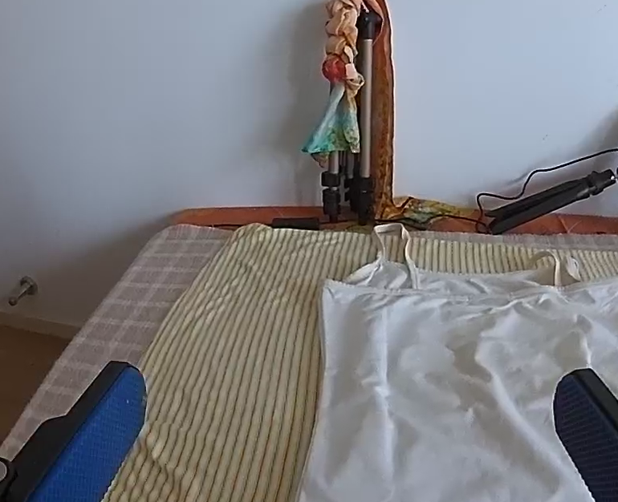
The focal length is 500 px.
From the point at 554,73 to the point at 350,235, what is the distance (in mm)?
381

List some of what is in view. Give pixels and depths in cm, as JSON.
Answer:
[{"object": "yellow striped cloth", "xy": [216, 413], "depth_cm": 42.0}, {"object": "white strappy camisole", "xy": [465, 445], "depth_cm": 36.2}]

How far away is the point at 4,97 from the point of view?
781 mm

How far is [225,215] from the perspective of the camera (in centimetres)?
77.1

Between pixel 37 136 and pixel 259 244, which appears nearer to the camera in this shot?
pixel 259 244

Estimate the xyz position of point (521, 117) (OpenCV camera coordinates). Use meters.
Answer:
(0.308, -0.195, 0.655)

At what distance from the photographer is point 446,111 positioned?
26.46 inches

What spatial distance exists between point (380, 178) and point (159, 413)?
1.439 feet

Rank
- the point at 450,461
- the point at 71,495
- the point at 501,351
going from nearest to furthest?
the point at 71,495, the point at 450,461, the point at 501,351

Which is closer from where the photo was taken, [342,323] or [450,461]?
[450,461]

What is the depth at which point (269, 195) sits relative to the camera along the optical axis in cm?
78.1

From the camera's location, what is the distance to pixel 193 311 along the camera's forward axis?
55.8 centimetres

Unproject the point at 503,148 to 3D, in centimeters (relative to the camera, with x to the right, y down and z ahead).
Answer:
(28.8, -15.2, 68.3)

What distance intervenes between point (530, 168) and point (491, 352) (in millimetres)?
355

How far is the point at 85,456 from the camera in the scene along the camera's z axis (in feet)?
0.28

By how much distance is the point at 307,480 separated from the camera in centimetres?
35.2

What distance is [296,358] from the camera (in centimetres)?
48.1

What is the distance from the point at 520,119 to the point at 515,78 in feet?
0.21
